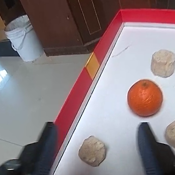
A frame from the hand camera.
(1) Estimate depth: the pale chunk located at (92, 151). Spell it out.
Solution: Fifteen centimetres.
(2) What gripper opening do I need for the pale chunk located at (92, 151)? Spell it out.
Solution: Two centimetres.
